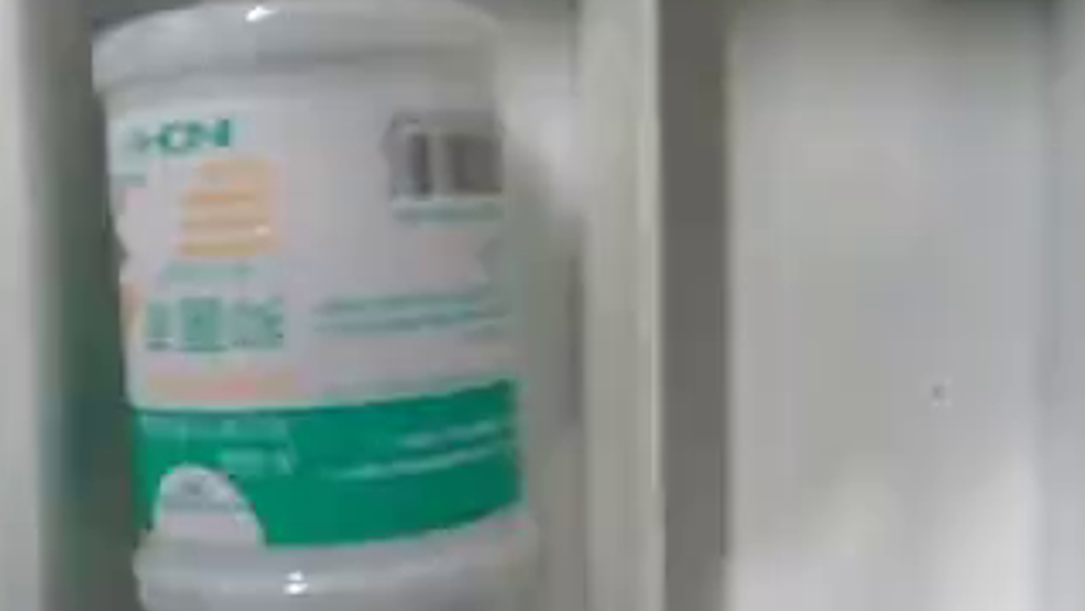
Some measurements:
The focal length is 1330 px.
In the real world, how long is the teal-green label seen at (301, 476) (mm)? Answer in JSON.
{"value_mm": 40}
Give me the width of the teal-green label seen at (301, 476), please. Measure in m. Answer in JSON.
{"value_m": 0.014}
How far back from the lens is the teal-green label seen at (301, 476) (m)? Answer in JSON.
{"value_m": 0.130}
